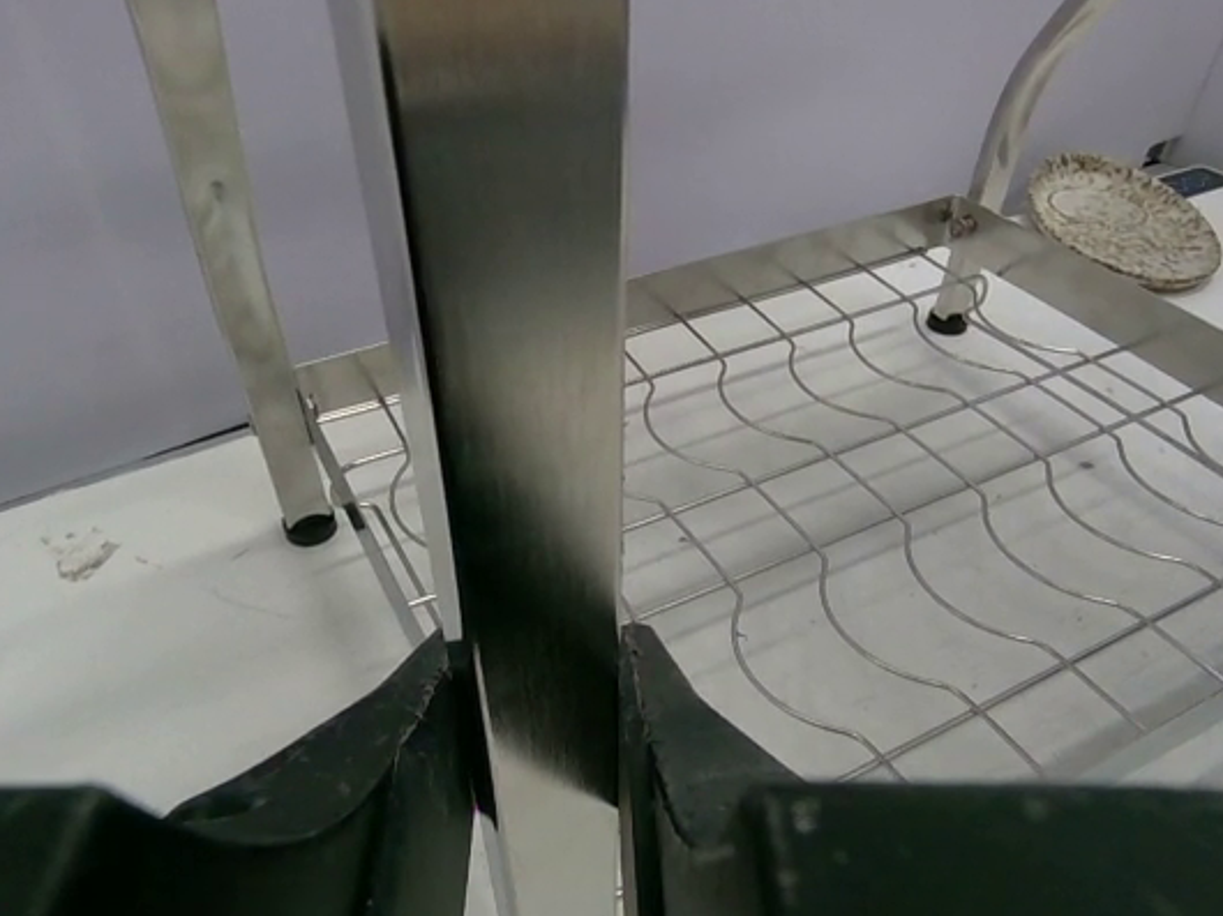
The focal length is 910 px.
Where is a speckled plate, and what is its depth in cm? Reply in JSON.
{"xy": [1111, 211], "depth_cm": 63.5}
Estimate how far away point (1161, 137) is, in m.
0.742
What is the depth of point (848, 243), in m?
0.478
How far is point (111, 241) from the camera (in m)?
0.411
